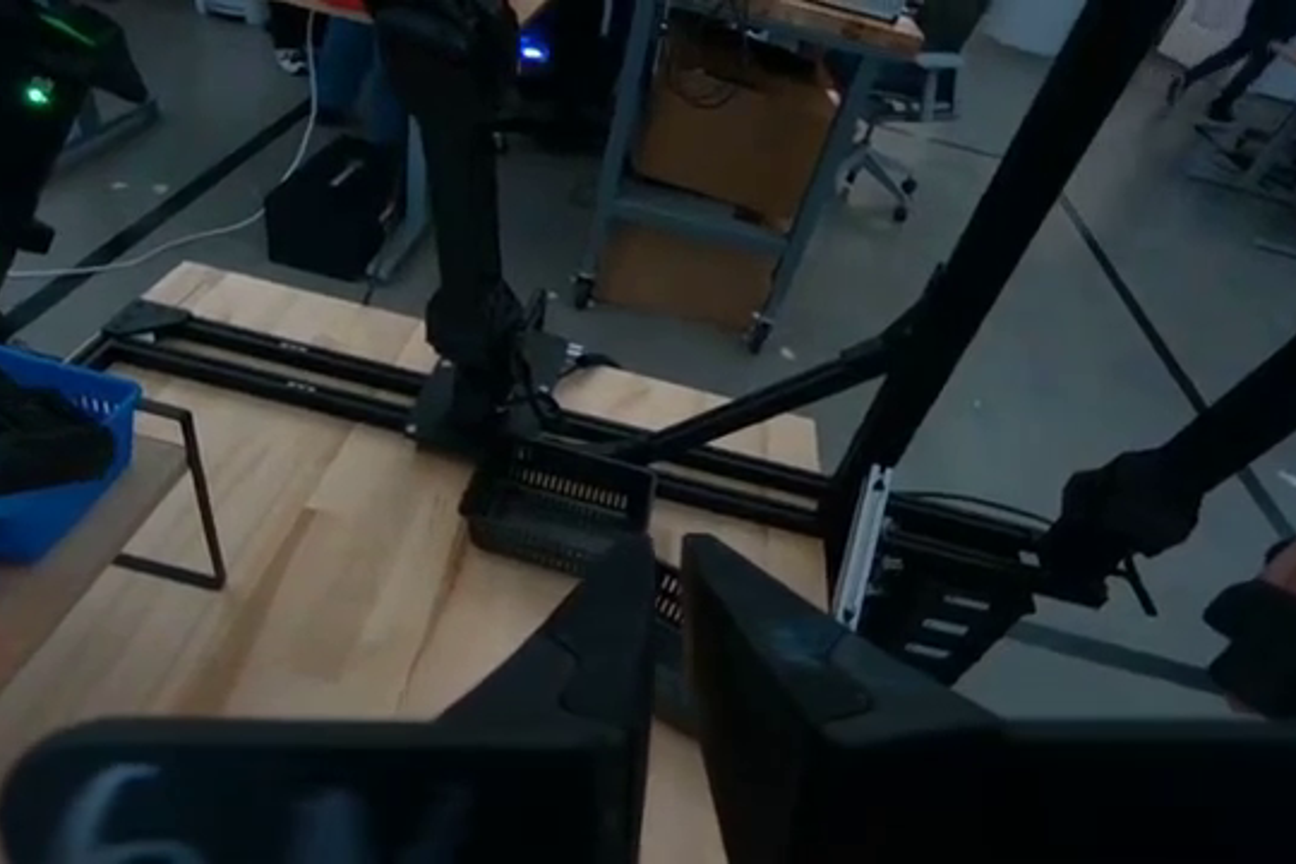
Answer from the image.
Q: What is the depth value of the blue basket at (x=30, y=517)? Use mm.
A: 399 mm
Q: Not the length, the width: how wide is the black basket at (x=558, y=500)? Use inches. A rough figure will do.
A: 7 in
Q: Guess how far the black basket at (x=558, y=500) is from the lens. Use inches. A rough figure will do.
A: 29 in
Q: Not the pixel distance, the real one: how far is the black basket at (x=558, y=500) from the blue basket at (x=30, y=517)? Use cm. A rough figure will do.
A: 42 cm
